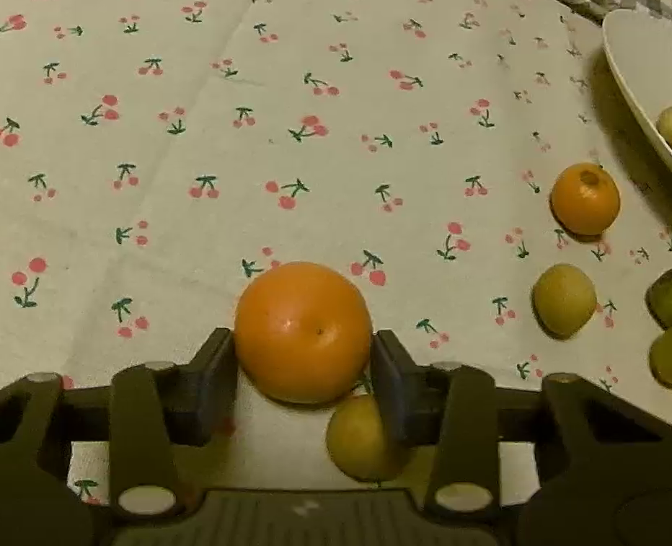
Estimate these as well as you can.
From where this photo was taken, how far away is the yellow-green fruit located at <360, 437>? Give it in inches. 6
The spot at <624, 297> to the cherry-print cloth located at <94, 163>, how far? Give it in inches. 9
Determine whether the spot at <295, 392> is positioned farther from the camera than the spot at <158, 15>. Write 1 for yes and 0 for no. 0
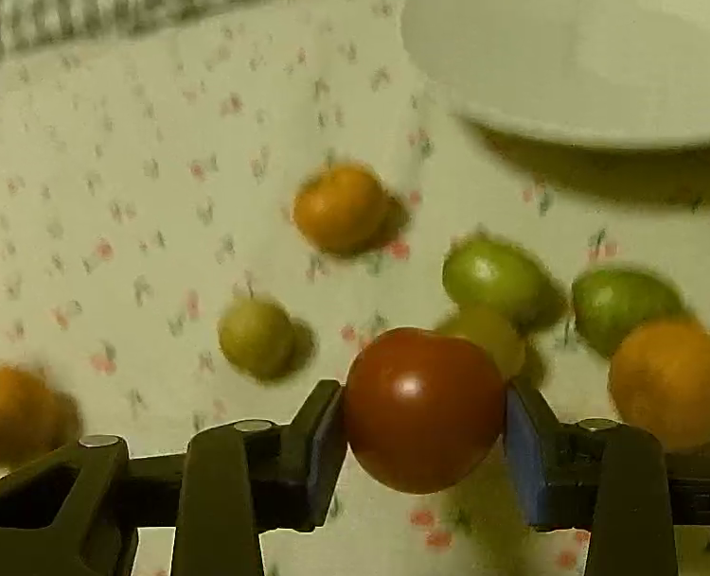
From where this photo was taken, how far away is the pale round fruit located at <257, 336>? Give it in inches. 9
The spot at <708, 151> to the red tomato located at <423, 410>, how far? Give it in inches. 7
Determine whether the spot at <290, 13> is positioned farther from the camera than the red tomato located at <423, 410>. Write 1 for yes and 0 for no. 1
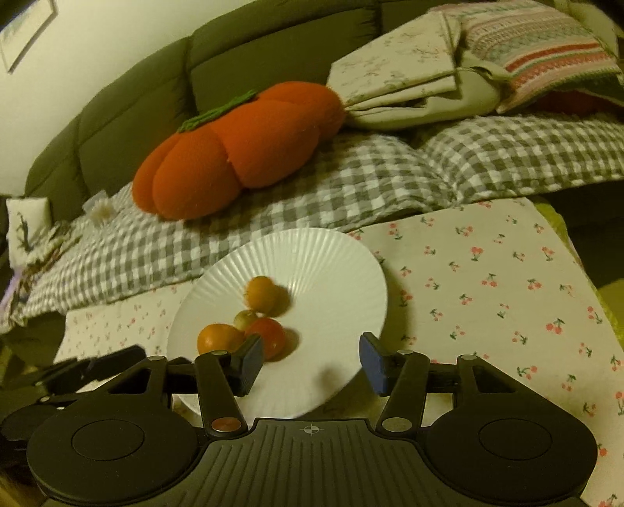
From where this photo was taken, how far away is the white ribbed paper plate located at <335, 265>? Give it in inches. 11
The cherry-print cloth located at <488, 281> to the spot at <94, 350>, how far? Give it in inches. 21
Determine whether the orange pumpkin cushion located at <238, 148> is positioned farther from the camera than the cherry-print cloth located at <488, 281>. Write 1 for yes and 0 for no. 1
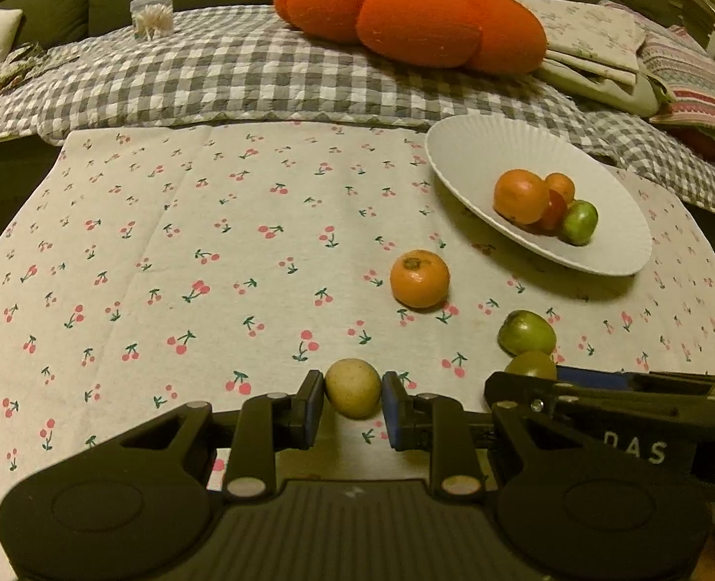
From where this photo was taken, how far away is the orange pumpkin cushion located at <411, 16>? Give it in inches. 11
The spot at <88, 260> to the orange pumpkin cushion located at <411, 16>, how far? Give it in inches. 14
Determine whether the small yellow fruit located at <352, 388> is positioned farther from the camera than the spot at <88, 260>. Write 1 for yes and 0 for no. 0
